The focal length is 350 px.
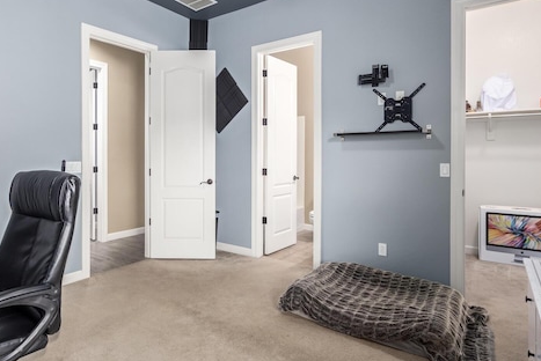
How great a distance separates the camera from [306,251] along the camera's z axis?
436 centimetres

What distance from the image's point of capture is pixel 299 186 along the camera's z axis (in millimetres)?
5546

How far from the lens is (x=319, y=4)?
3.47 m

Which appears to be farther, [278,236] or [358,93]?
[278,236]

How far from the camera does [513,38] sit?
161 inches

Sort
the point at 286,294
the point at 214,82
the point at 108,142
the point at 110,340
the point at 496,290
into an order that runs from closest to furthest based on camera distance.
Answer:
the point at 110,340
the point at 286,294
the point at 496,290
the point at 214,82
the point at 108,142

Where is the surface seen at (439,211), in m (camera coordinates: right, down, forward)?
(1.36, 0.24, 3.03)

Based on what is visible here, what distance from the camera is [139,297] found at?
2.83 m

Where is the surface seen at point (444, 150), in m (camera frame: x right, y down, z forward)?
(1.39, -0.25, 2.98)

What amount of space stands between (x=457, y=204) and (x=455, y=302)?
0.77 metres

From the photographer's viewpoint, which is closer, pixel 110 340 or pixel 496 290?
pixel 110 340

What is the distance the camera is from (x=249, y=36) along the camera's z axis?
12.9 feet

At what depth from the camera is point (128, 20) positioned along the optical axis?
3.45m

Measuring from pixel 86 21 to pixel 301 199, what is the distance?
378cm

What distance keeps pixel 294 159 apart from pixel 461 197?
203 cm

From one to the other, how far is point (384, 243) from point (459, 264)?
0.57 m

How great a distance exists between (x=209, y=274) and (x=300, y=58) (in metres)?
3.60

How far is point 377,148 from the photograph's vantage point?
10.7ft

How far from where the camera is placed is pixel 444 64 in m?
2.94

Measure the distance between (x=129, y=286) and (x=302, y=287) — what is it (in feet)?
5.06

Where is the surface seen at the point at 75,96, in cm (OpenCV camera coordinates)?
(-182, -78, 304)

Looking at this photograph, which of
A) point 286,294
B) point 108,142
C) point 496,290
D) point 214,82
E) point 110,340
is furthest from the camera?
point 108,142

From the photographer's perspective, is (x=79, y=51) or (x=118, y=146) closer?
(x=79, y=51)
